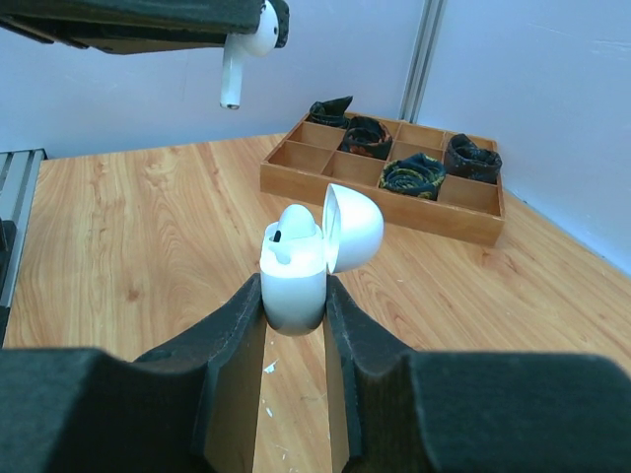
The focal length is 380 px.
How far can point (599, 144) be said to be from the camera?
530 millimetres

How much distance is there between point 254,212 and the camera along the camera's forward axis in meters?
0.545

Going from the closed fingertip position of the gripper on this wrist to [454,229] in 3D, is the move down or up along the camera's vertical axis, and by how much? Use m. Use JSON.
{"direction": "up", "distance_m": 0.026}

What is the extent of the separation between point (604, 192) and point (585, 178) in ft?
0.109

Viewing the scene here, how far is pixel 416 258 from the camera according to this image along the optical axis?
0.495 meters

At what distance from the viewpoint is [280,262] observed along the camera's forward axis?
115 millimetres

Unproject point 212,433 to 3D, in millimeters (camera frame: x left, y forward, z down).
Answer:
(17, 64, 34)

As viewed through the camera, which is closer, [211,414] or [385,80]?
[211,414]

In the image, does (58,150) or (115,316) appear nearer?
(115,316)

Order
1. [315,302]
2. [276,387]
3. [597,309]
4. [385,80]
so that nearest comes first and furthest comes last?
1. [315,302]
2. [276,387]
3. [597,309]
4. [385,80]

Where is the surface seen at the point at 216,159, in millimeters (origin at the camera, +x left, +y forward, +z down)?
(165, 656, -128)

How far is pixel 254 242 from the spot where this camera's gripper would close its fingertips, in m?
0.353

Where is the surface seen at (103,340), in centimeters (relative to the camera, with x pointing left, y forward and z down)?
(20.2, 36.6, 10.2)

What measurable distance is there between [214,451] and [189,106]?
69.5 centimetres

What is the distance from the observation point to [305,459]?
0.298 meters

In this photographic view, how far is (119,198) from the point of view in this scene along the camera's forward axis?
547 mm

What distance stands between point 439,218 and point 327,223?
429mm

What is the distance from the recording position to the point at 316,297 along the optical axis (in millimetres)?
116

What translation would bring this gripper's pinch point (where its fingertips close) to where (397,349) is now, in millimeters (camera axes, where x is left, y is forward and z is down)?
(-24, -69, 5)

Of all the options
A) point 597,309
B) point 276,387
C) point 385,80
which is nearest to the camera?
point 276,387

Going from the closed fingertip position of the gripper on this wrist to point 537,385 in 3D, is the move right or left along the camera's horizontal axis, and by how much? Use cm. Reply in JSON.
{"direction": "right", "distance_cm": 2.6}

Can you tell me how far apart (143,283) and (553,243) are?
0.548 meters

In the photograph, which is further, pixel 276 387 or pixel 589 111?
pixel 589 111

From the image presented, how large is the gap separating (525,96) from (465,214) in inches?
10.68

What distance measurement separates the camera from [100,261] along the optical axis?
0.446m

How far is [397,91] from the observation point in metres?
0.841

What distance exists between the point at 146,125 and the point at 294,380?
53.2 cm
